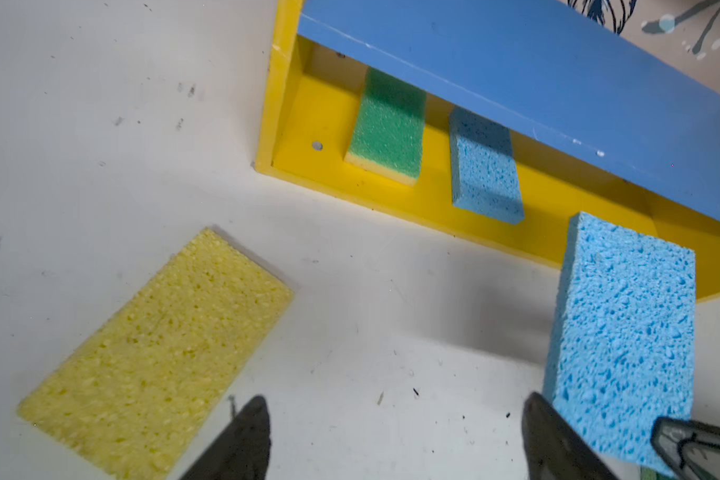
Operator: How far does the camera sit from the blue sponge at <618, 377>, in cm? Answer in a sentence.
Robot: The estimated depth of the blue sponge at <618, 377> from the camera is 19.4 centimetres.
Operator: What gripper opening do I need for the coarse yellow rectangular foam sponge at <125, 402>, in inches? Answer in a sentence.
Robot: In reality, the coarse yellow rectangular foam sponge at <125, 402> is 2.9 inches wide.
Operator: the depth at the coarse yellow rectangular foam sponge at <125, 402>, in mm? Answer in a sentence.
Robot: Looking through the camera, the coarse yellow rectangular foam sponge at <125, 402> is about 185 millimetres away.
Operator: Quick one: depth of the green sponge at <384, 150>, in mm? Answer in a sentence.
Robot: The green sponge at <384, 150> lies at roughly 322 millimetres from the camera.
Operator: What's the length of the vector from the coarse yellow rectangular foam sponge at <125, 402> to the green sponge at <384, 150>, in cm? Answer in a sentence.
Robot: The actual distance between the coarse yellow rectangular foam sponge at <125, 402> and the green sponge at <384, 150> is close to 23.8 centimetres.
